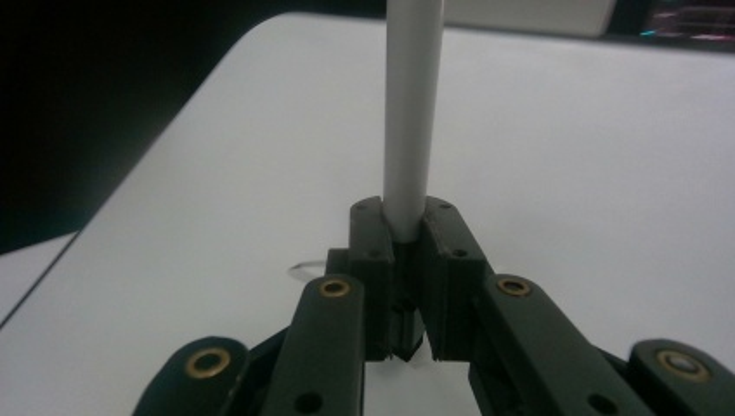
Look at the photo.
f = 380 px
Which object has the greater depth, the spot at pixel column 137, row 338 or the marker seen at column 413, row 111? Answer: Looks like the spot at pixel column 137, row 338.
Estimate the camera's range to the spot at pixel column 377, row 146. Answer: Around 16.7cm.
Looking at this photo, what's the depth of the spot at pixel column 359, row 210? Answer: I'd say 10.4cm.
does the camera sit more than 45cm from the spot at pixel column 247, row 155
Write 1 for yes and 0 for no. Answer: 0
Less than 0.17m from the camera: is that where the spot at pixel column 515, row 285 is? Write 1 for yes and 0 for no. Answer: 1
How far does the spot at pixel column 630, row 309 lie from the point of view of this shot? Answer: Maybe 10.6cm.
